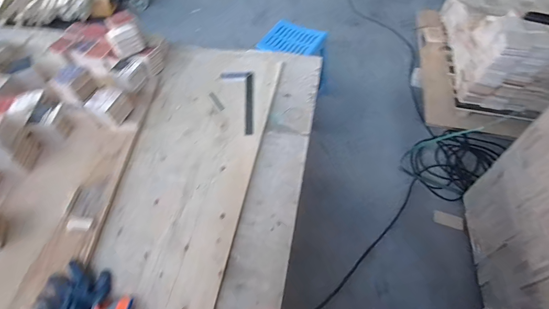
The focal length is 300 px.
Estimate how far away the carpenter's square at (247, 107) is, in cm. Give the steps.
Edges: (245, 71), (245, 135)
Actual size: about 20.3 cm
Size in the image = 135 - 71 = 64 px
Distance from the camera = focal length * actual size / size in the image = 300 * 20.3 / 64 = 95.2 cm
